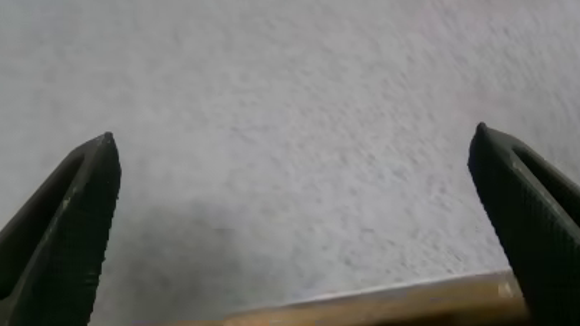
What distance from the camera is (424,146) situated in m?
0.44

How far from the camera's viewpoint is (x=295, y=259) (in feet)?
1.28

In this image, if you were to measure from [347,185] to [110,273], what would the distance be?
0.22 metres

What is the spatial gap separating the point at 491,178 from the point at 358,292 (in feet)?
0.95

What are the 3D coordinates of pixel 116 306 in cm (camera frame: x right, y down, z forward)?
(-14.0, 11.7, 36.5)

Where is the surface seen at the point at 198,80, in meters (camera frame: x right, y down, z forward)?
(-0.093, -0.083, 0.462)

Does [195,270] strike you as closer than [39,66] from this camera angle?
Yes

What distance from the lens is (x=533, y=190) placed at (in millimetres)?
95

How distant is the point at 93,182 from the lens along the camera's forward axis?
9.8 centimetres

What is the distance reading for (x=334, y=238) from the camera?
1.309 feet

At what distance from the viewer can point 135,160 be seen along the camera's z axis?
0.42m

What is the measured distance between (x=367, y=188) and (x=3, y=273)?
36.4 centimetres

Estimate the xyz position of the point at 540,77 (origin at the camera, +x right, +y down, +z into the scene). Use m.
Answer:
(0.251, -0.086, 0.479)

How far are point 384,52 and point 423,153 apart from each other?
0.392ft

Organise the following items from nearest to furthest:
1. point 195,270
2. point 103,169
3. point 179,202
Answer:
point 103,169 < point 195,270 < point 179,202

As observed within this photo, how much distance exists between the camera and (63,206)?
8.5cm

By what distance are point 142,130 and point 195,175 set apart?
71mm

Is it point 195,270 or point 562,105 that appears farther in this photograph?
point 562,105

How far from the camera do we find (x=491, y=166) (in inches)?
4.35

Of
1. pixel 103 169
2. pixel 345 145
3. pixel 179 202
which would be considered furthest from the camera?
pixel 345 145

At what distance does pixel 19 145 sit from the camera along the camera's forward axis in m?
0.42

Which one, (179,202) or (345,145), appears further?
(345,145)

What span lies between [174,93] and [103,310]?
8.36 inches
